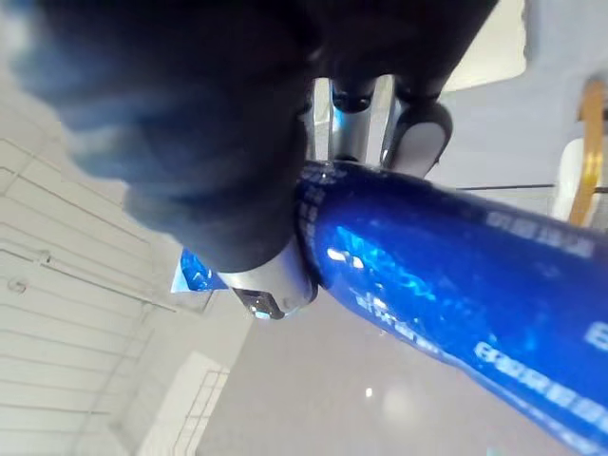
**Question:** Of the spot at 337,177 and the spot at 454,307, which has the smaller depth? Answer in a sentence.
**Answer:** The closer one is the spot at 454,307.

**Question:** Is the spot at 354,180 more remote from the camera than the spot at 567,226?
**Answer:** Yes

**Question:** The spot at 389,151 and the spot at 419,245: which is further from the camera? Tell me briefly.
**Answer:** Farther: the spot at 389,151

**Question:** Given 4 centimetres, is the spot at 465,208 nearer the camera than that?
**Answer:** No

